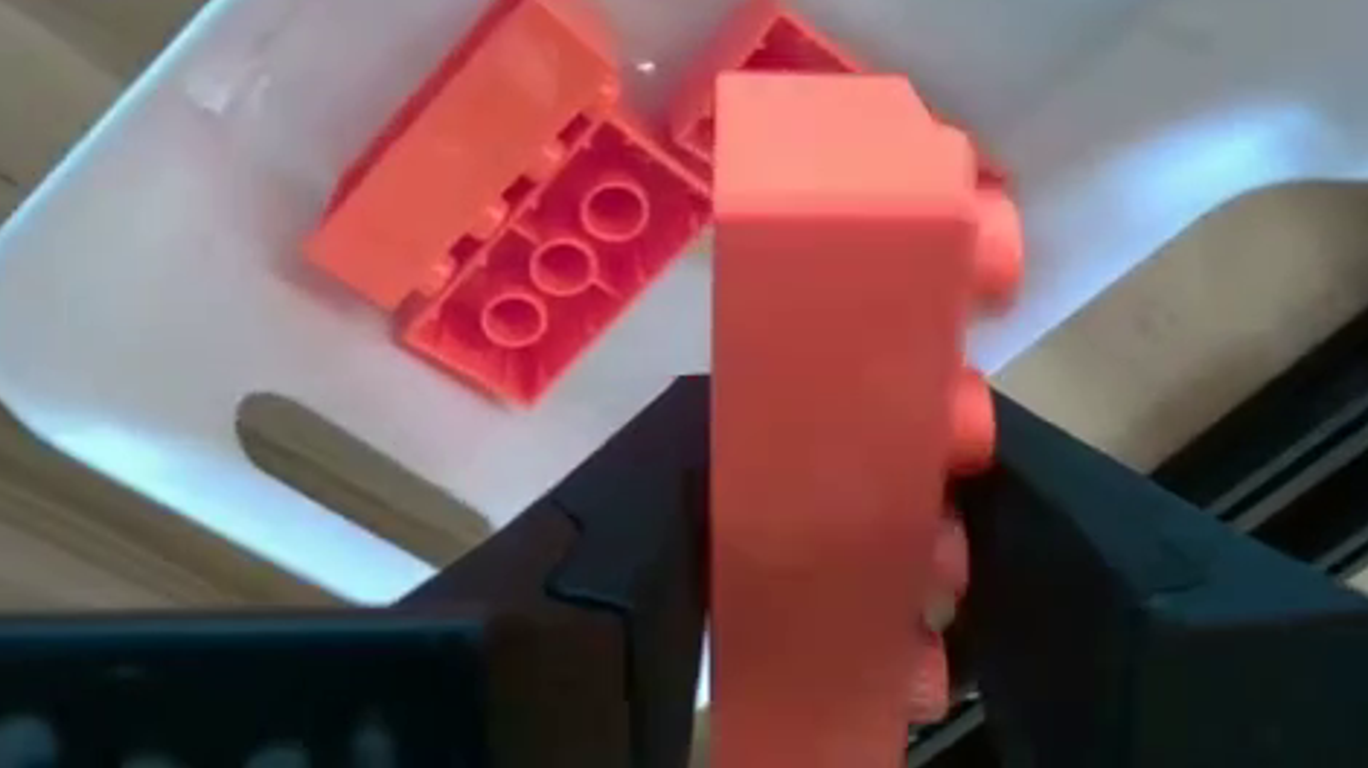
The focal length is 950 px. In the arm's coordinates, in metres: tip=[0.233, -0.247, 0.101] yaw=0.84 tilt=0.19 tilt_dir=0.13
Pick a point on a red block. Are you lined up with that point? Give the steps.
Red block: pixel (833, 350)
Going straight down, the gripper lands at: (832, 409)
Error right in the picture: about -0.007 m
Error up in the picture: about 0.026 m
Picture right, in the arm's axes = (cos(yaw), sin(yaw)) = (cos(0.84), sin(0.84)) = (0.667, 0.745)
Picture up, in the arm's axes = (-sin(yaw), cos(yaw)) = (-0.745, 0.667)
Move = error right * picture right + error up * picture up = -0.007 * (0.667, 0.745) + 0.026 * (-0.745, 0.667) = (-0.024, 0.012) m
Target = tip + move = (0.233, -0.247) + (-0.024, 0.012) = (0.209, -0.235) m
Distance to move = sqrt((-0.024)^2 + 0.012^2) = 0.027 m
Lined up (within 0.02 m)? 0.027 >= 0.02, so no
